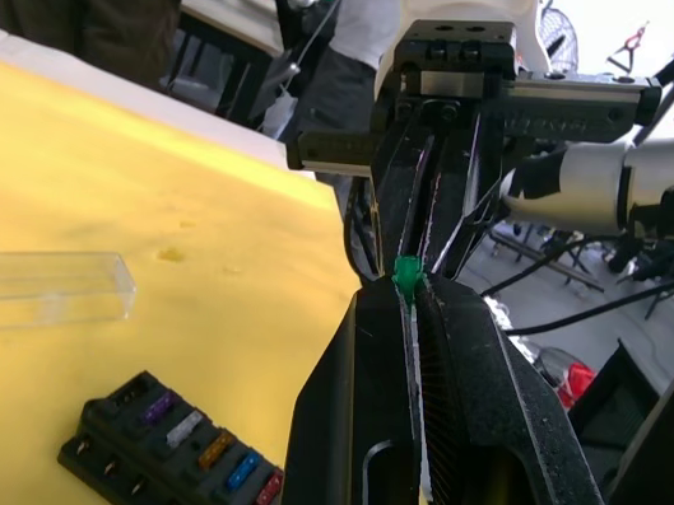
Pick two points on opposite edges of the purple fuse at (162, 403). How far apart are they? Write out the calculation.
True span ≈ 1.8 cm
Endpoints: (143, 423), (173, 393)
Span in the image = √((173 - 143)² + (423 - 393)²) = 42 px
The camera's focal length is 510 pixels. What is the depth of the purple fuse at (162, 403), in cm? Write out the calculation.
Depth = focal length · true span / span in the image = 510 · 1.8 / 42 = 21.9 cm
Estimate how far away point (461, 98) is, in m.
0.163
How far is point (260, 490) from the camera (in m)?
0.212
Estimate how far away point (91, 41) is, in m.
0.988
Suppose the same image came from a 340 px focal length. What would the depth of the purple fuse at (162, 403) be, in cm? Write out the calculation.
Depth = focal length · true span / span in the image = 340 · 1.8 / 42 = 14.6 cm
